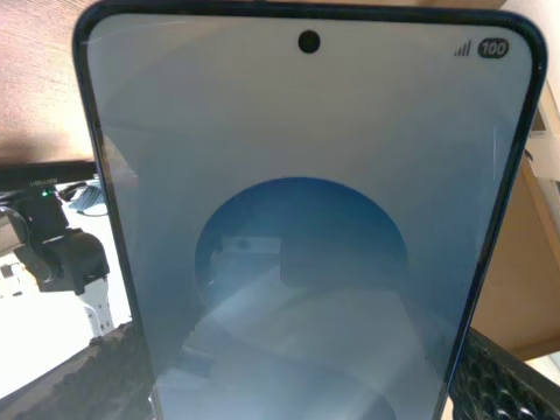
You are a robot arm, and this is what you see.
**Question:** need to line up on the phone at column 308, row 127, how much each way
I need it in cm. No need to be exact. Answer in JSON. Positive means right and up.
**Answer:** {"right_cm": 0, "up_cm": 6}

